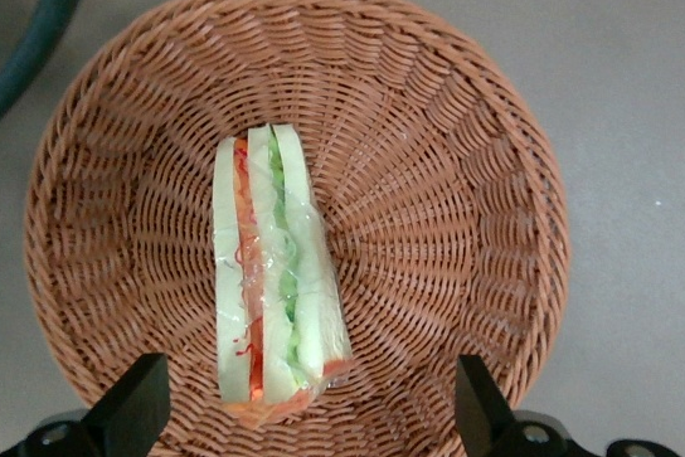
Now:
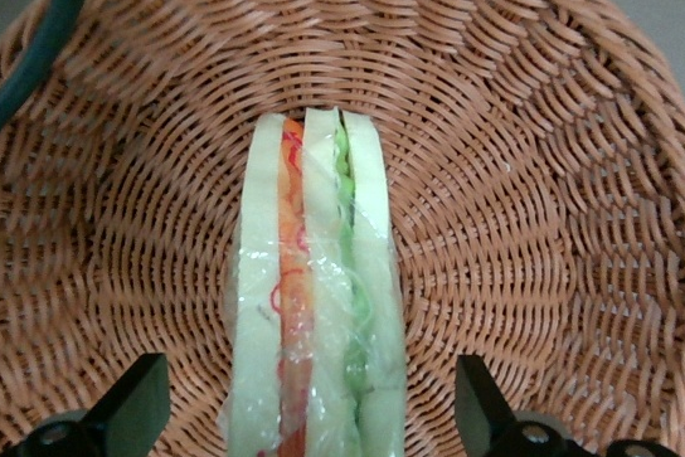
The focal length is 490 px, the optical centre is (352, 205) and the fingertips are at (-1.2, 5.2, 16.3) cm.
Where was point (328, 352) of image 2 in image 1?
[269, 278]
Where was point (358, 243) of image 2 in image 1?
[288, 211]
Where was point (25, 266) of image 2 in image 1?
[92, 275]
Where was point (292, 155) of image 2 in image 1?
[241, 164]
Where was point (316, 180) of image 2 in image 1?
[257, 177]
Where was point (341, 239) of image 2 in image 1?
[275, 211]
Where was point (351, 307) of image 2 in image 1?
[284, 251]
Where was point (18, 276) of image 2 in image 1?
[89, 282]
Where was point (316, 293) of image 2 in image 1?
[262, 247]
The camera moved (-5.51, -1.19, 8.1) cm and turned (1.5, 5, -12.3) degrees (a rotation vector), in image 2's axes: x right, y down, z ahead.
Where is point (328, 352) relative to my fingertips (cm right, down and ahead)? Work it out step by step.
Match in image 1: (269, 278)
Lens distortion: small
With the camera's turn undone = (269, 278) rotated by (-1.5, -5, 12.3) degrees = (209, 268)
Disparity in x = 209 - 328 = -119 px
Pixels from centre = 209 - 352 = -143 px
Depth = (focal length * move right - pixels from centre * move ahead) / disparity = (490 * (-5.51) - (-143) * 8.1) / (-119) = (-2699.9 - (-1158.3)) / (-119) = -1541.6 / (-119) = 13.0 cm
Right of the camera = (x - centre x) * depth / focal length = (328 - 352) * 13.0 / 490 = -0.6 cm
Down from the camera = (y - centre y) * depth / focal length = (352 - 205) * 13.0 / 490 = 3.9 cm
Offset = (right, down, depth) - fingertips = (-0.6, 3.9, 13.0) - (-1.2, 5.2, 16.3) = (0.6, -1.3, -3.3) cm
Between the fingers? no
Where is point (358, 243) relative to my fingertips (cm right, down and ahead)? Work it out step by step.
Match in image 1: (288, 211)
Lens distortion: small
With the camera's turn undone = (288, 211) rotated by (-1.5, -5, 12.3) degrees = (243, 205)
Disparity in x = 243 - 358 = -115 px
Pixels from centre = 243 - 352 = -109 px
Depth = (focal length * move right - pixels from centre * move ahead) / disparity = (490 * (-5.51) - (-109) * 8.1) / (-115) = (-2699.9 - (-882.9)) / (-115) = -1817 / (-115) = 15.8 cm
Right of the camera = (x - centre x) * depth / focal length = (358 - 352) * 15.8 / 490 = 0.2 cm
Down from the camera = (y - centre y) * depth / focal length = (243 - 205) * 15.8 / 490 = 1.2 cm
Offset = (right, down, depth) - fingertips = (0.2, 1.2, 15.8) - (-1.2, 5.2, 16.3) = (1.4, -4.0, -0.5) cm
Between the fingers? no
